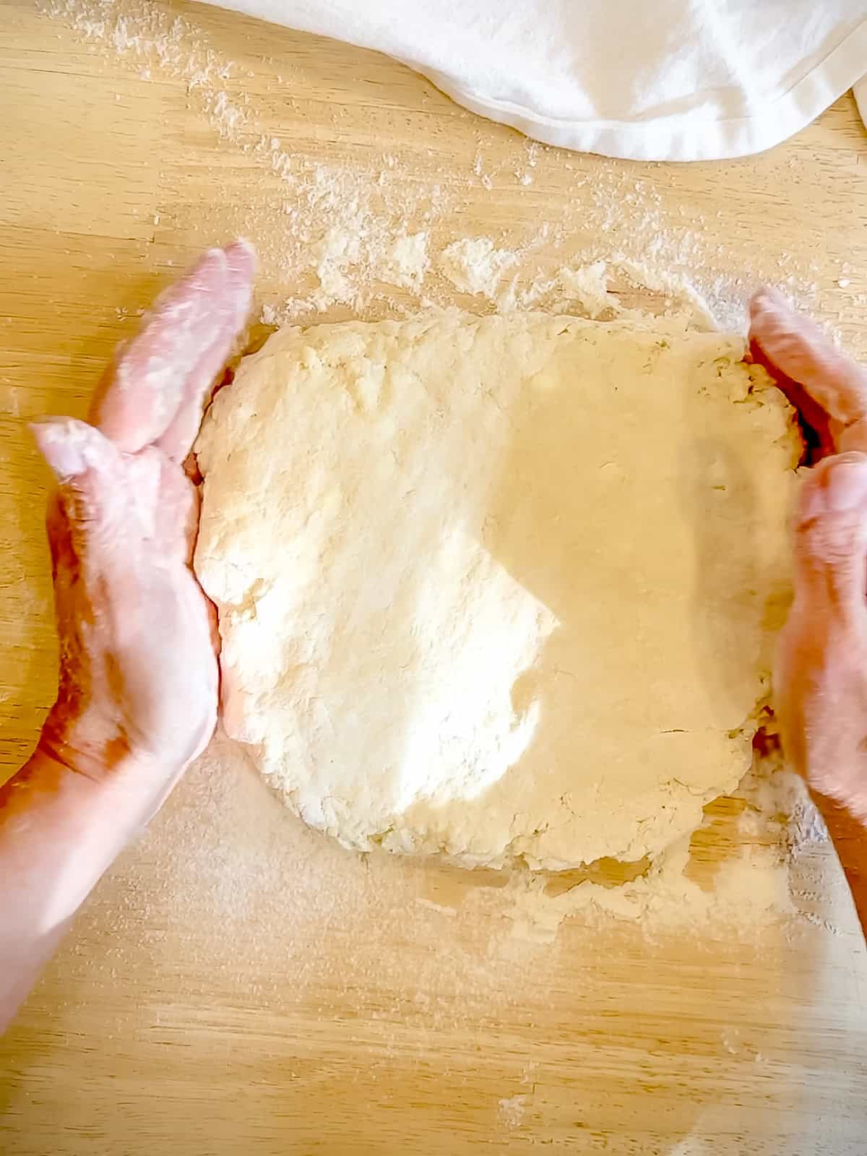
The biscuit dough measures 8 inches across.
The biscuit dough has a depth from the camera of 19 inches.
